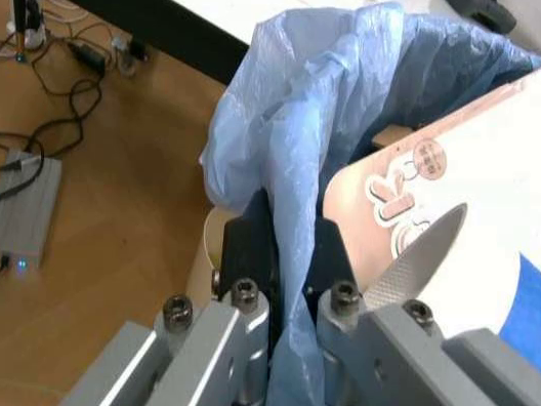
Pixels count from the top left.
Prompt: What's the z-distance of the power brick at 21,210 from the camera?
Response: 31.6 inches

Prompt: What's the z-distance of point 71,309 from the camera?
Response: 31.4 inches

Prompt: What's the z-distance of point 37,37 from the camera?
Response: 42.7 inches

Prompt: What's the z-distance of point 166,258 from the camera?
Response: 39.1 inches

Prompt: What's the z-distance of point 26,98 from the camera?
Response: 39.7 inches

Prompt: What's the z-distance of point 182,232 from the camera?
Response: 42.0 inches

